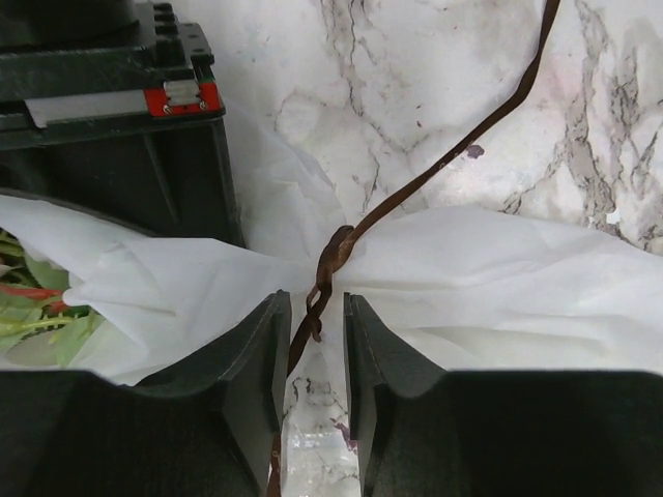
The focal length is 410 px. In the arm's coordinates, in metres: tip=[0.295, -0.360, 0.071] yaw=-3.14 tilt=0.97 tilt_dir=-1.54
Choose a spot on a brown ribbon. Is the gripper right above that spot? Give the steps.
Brown ribbon: at (335, 256)
Going straight down, the gripper lands at: (323, 302)
Gap right in the image ≈ 0.006 m
Gap up in the image ≈ 0.020 m
Image right, in the arm's axes = (cos(yaw), sin(yaw)) = (cos(-3.14), sin(-3.14)) = (-1.000, -0.002)
Image up, in the arm's axes = (-sin(yaw), cos(yaw)) = (0.002, -1.000)
Move = gap right × image right + gap up × image up = 0.006 × (-1.000, -0.002) + 0.020 × (0.002, -1.000) = (-0.006, -0.020) m
Goal = tip + move = (0.295, -0.360) + (-0.006, -0.020) = (0.289, -0.380) m
Length of the move = √((-0.006)² + (-0.020)²) = 0.021 m
Lined up (within 0.02 m)? 0.021 ≥ 0.02, so no
